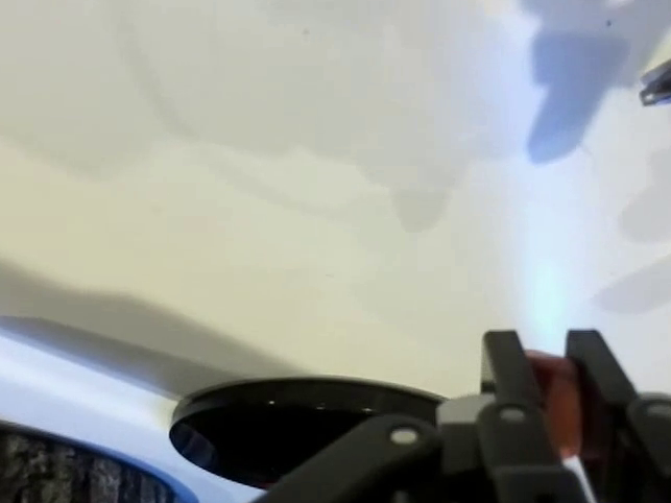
sensor-to-spot at pixel (607, 21) distance ... 18.4 centimeters
Distance (the spot at pixel (627, 33), the spot at pixel (26, 335)) ... 28.4 centimeters
farther one between the spot at pixel (291, 202) and the spot at pixel (5, 324) ... the spot at pixel (5, 324)
sensor-to-spot at pixel (627, 33) distance ... 18.6 centimeters
the spot at pixel (26, 335) camera distance ... 35.5 centimeters
farther from viewpoint the spot at pixel (575, 441) vs the spot at pixel (1, 3) ... the spot at pixel (1, 3)
